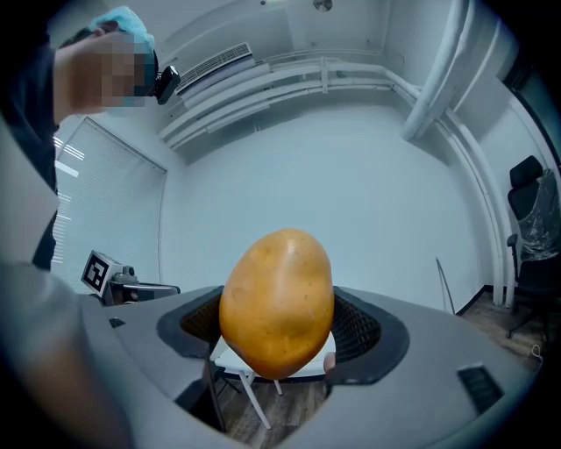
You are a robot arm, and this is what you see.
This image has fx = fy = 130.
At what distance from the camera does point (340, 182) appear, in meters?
1.043
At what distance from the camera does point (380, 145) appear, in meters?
1.042
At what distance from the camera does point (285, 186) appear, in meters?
1.143
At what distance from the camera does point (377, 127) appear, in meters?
1.099
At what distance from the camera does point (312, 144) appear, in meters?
1.203
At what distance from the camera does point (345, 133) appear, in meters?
1.157
